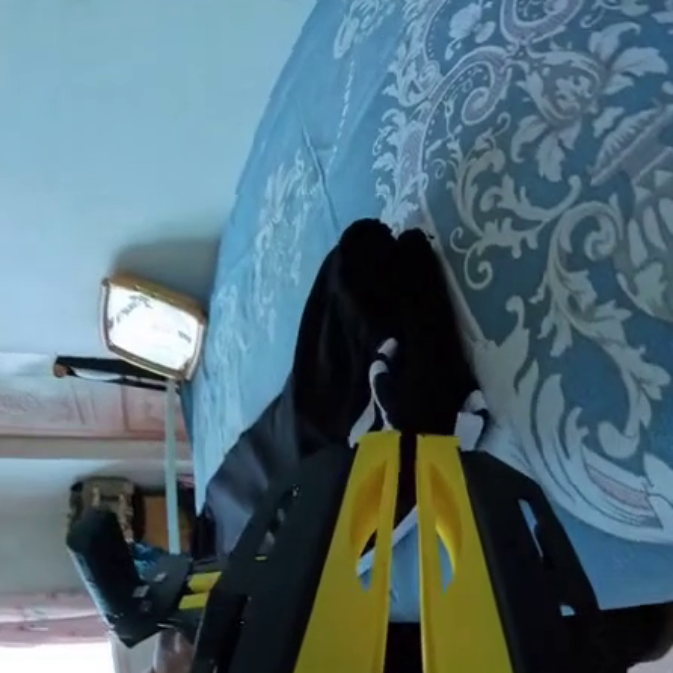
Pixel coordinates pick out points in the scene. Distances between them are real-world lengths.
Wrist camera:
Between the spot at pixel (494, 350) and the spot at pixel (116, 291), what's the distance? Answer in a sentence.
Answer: The segment joining the spot at pixel (494, 350) and the spot at pixel (116, 291) has a length of 126.5 cm.
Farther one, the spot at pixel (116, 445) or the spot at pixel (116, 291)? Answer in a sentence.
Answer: Of the spot at pixel (116, 445) and the spot at pixel (116, 291), the one farther from the camera is the spot at pixel (116, 445).
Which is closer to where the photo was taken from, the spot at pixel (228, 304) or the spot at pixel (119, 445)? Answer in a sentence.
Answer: Of the spot at pixel (119, 445) and the spot at pixel (228, 304), the one nearer the lens is the spot at pixel (228, 304).
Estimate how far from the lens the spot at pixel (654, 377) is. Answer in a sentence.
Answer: The camera is separated from the spot at pixel (654, 377) by 12.0 cm.
